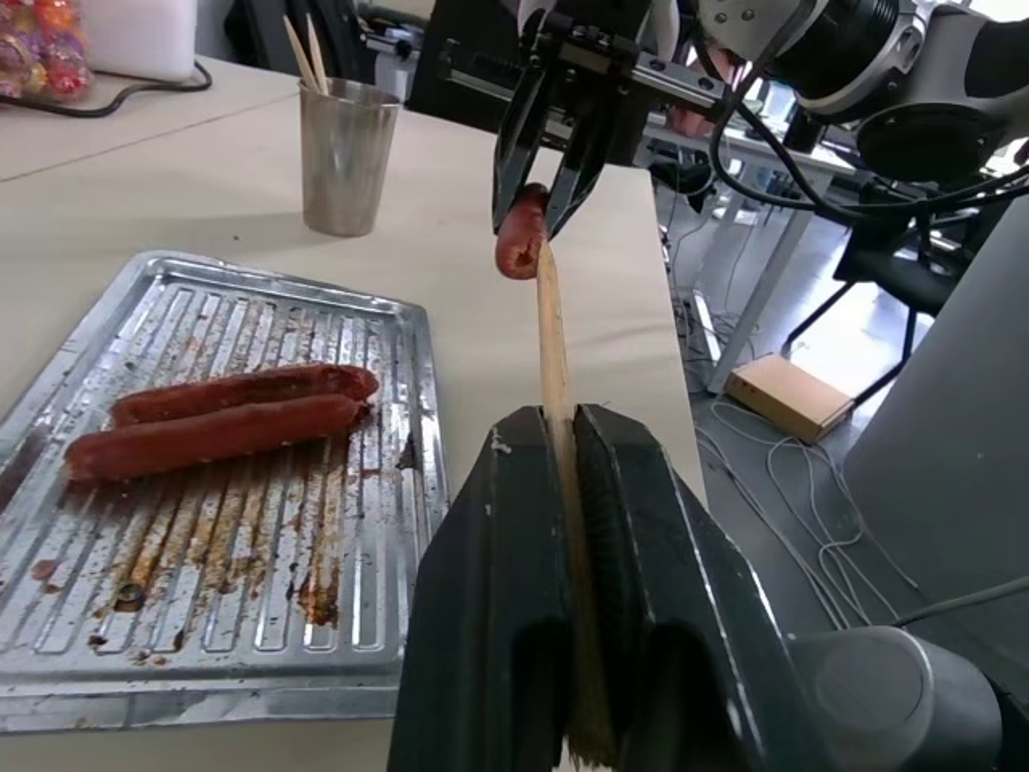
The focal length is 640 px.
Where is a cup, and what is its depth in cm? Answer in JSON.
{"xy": [348, 121], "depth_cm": 37.8}
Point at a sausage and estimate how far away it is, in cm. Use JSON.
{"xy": [145, 449], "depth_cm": 19.8}
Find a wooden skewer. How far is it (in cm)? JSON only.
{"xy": [306, 73], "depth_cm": 37.6}
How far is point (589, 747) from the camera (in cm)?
6.5
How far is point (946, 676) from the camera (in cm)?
32.1
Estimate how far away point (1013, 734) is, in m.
0.316
